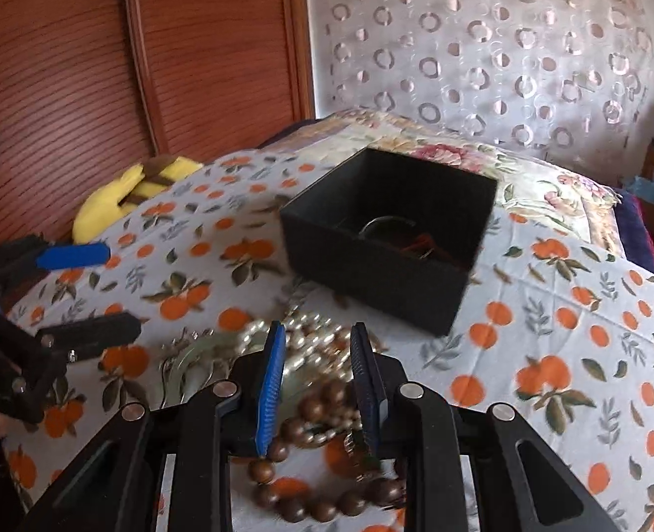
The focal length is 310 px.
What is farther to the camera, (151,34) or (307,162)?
(151,34)

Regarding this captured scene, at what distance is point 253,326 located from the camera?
16.9 centimetres

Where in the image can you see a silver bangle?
(386,223)

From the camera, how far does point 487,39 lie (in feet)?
4.205

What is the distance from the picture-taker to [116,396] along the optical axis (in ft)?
0.511

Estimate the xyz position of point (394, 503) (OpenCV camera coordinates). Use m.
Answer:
(0.032, 0.111, 0.108)

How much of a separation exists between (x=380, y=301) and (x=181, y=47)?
3.175 ft

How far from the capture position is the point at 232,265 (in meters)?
0.248

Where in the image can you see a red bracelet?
(424, 245)

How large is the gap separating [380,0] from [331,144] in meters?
1.404

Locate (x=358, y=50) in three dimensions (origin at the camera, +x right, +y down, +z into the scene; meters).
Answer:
(0.237, -1.517, 1.760)

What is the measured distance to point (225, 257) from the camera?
256 mm

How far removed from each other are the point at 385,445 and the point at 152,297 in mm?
222

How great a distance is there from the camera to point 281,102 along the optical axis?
3.864ft

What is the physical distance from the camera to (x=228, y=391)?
2.93 inches

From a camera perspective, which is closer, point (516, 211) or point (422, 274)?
point (422, 274)

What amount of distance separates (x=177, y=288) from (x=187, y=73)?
2.836 feet

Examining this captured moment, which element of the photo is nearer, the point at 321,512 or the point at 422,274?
the point at 321,512

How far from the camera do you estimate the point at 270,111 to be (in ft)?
3.735
